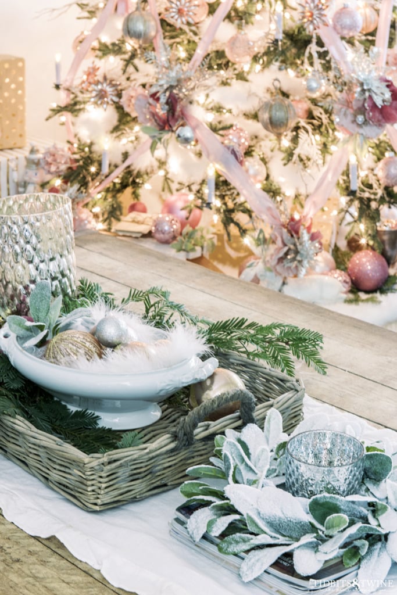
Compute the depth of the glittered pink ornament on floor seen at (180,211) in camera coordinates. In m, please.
3.89
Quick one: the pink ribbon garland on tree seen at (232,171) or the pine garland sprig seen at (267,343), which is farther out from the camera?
pink ribbon garland on tree
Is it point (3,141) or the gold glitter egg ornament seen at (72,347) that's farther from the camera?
point (3,141)
